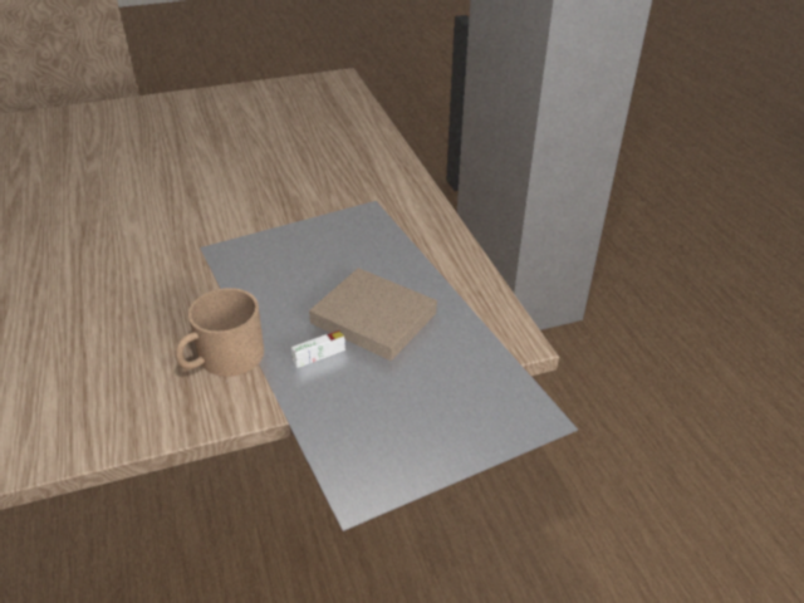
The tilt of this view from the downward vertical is 50 degrees.
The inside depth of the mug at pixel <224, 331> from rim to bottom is 8 centimetres.
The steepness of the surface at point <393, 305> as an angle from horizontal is 0 degrees.
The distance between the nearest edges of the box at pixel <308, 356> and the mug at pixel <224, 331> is 4 centimetres.
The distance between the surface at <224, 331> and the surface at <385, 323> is 23 centimetres.
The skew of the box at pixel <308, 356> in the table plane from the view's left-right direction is 29 degrees.
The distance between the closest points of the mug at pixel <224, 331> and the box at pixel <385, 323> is 8 centimetres.
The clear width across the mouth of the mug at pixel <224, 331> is 9 centimetres.
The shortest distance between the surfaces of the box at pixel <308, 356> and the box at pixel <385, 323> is 1 centimetre.
